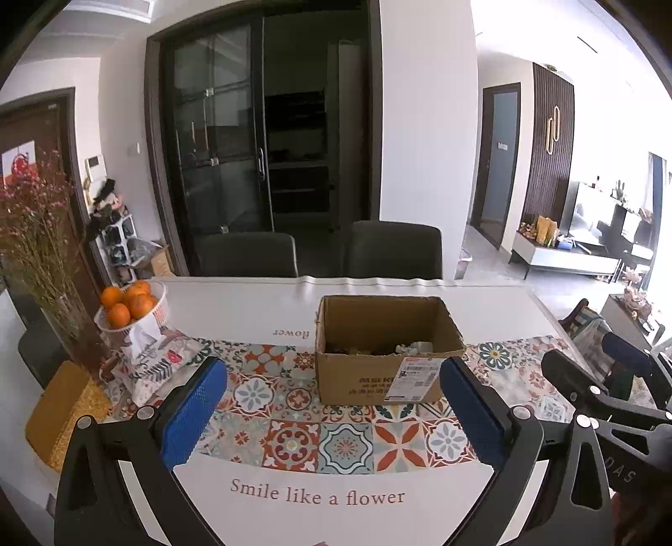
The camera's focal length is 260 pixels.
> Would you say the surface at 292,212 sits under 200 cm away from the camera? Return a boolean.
false
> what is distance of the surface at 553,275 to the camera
221 cm
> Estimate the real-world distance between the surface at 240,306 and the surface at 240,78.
148 cm
